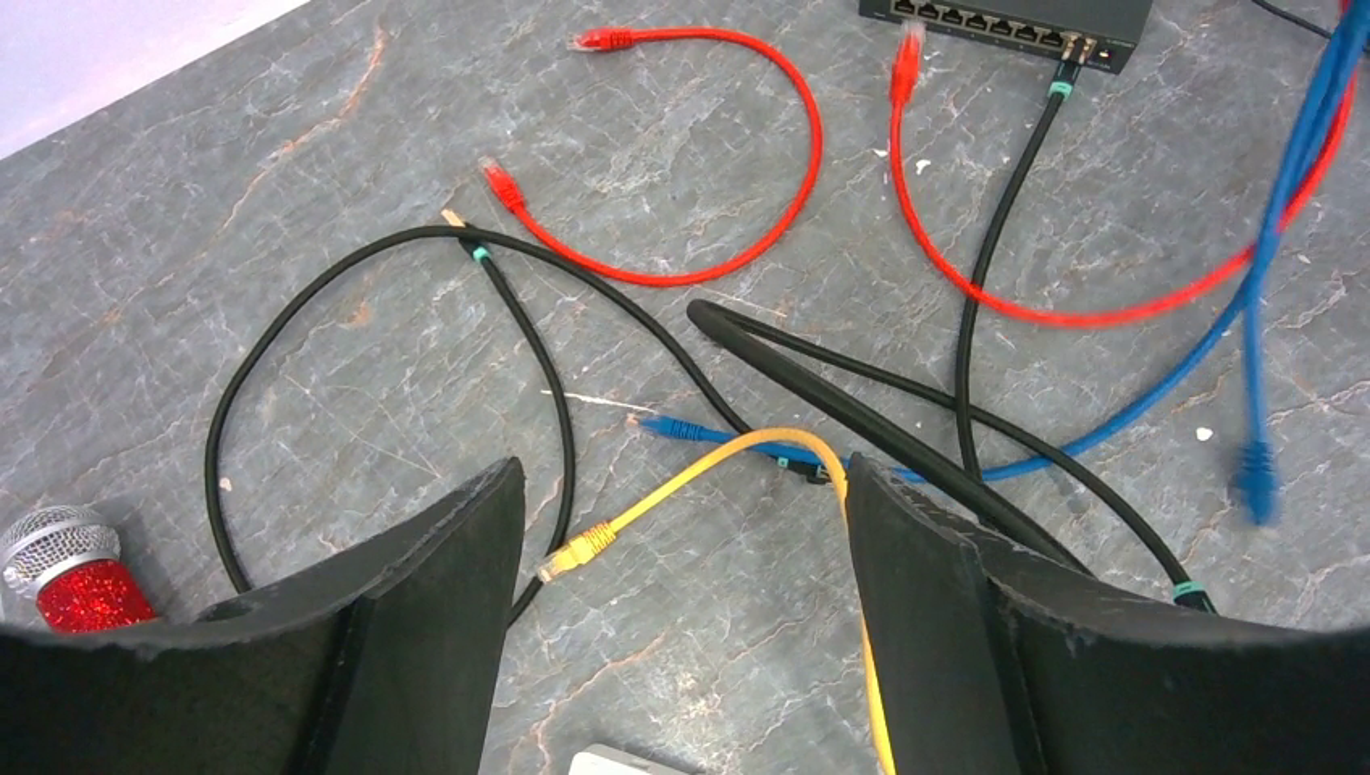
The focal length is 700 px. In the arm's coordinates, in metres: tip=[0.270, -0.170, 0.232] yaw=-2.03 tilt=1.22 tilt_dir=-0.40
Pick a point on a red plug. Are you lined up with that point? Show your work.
Red plug: at (501, 184)
Where the gripper would land, going straight down: (759, 567)
Offset right in the image ≈ -0.151 m
Offset up in the image ≈ 0.230 m
Image right, in the arm's axes = (cos(yaw), sin(yaw)) = (cos(-2.03), sin(-2.03)) = (-0.443, -0.896)
Image up, in the arm's axes = (-sin(yaw), cos(yaw)) = (0.896, -0.443)
Move = offset right · image right + offset up · image up = -0.151 · (-0.443, -0.896) + 0.230 · (0.896, -0.443) = (0.273, 0.033) m
Target = tip + move = (0.270, -0.170) + (0.273, 0.033) = (0.543, -0.137) m
Length of the move = √(0.273² + 0.033²) = 0.275 m
Lined up (within 0.02 m)? 0.275 ≥ 0.02, so no
